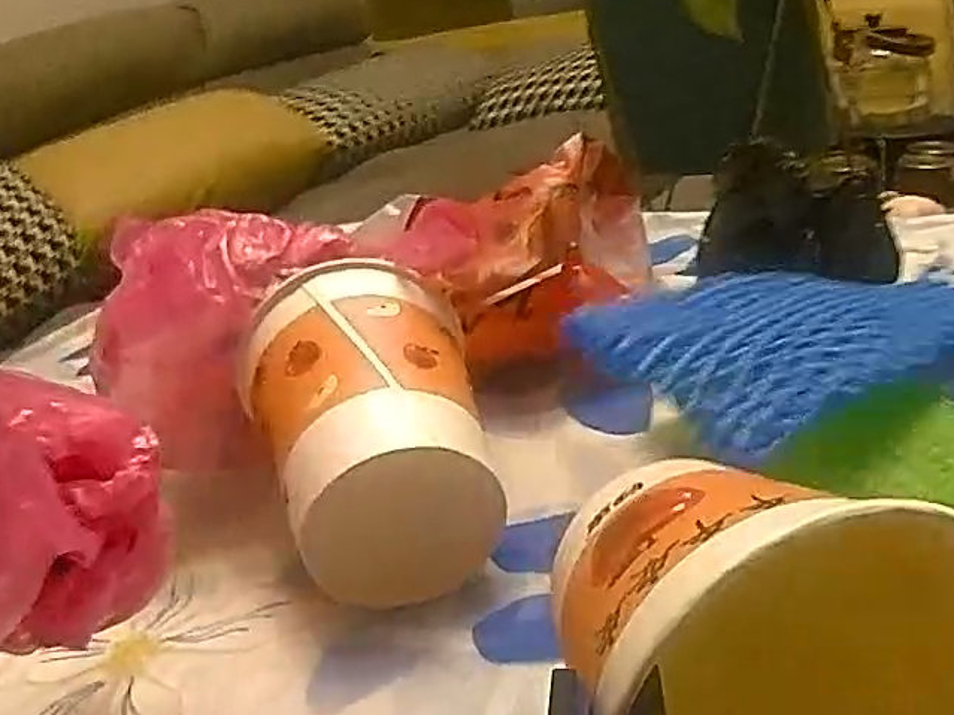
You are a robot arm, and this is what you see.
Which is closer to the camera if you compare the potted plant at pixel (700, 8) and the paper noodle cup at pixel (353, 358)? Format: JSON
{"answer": "paper noodle cup"}
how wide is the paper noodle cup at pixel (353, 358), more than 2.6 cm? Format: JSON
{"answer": true}
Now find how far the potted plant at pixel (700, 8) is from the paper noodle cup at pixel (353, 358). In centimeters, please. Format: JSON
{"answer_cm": 39.7}
